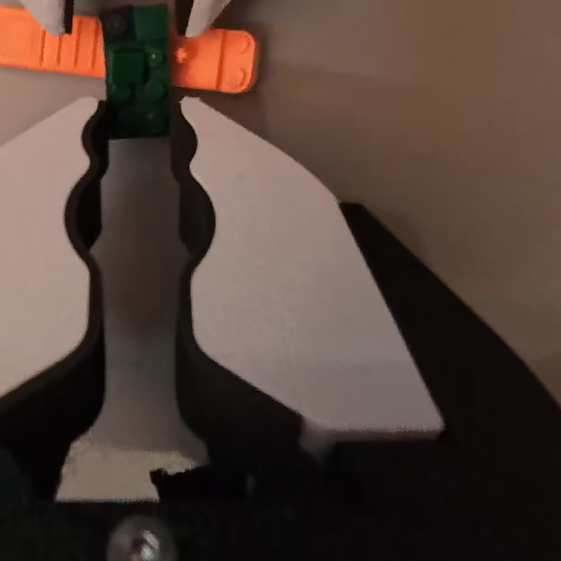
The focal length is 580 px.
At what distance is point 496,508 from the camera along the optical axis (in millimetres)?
70

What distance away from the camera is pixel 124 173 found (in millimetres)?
154

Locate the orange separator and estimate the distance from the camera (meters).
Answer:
(41,53), 0.133 meters

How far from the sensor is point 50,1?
0.105 metres

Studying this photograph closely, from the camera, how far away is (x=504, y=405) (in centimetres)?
7.9

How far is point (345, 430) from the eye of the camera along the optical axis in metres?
0.072

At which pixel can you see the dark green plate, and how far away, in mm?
(138, 87), 130 mm

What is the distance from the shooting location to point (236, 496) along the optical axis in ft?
0.628

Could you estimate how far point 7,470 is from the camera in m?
0.059

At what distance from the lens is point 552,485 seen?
73 mm
